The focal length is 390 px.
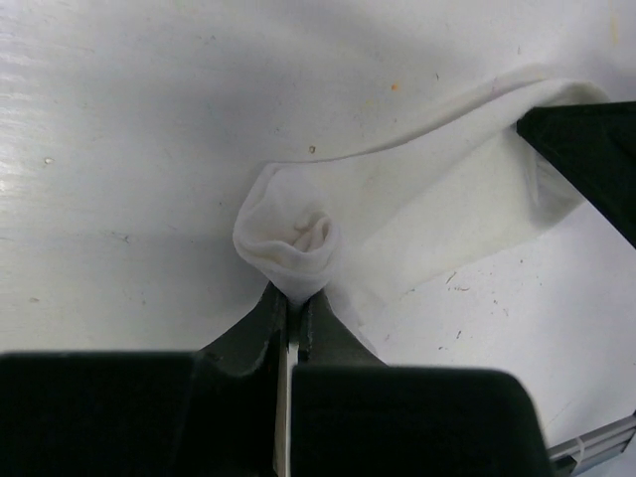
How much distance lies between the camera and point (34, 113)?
0.360 feet

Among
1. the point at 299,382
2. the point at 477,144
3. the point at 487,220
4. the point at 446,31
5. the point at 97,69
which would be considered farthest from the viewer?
the point at 487,220

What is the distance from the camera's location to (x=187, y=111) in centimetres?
12.8

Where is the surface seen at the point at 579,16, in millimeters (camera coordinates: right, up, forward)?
(129, 110, 188)

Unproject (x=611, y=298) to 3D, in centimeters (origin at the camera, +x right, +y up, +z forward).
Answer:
(26.5, -5.2, 34.5)

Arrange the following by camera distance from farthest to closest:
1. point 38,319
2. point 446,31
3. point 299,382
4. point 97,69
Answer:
point 446,31
point 38,319
point 97,69
point 299,382

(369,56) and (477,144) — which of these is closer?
(369,56)

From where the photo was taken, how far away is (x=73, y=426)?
0.099ft

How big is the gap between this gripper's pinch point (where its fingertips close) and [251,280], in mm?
27

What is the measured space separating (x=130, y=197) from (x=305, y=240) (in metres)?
0.062

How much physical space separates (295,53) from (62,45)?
7.0 centimetres

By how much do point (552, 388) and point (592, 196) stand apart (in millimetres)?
281

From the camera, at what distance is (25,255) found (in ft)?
0.405

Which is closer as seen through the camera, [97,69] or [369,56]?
[97,69]

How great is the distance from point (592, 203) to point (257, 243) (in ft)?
0.465

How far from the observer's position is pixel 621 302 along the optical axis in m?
0.359

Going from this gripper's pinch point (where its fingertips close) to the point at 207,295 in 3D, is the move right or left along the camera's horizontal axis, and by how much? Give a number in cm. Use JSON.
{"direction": "left", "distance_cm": 3.9}

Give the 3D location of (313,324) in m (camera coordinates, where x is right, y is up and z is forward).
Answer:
(-0.001, -0.021, 0.096)

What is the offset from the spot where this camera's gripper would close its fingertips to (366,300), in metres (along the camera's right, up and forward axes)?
(0.031, -0.013, 0.050)

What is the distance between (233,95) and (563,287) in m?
0.285

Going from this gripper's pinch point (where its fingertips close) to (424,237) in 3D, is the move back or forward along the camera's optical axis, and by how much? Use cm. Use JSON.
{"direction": "forward", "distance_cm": 5.1}

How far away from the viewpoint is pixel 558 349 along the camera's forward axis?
33.8 centimetres

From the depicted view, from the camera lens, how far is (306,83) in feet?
0.465

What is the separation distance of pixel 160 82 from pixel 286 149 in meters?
0.049

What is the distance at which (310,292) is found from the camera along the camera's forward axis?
124 mm

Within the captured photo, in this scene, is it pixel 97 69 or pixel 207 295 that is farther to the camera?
pixel 207 295

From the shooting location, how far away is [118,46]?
0.112 m
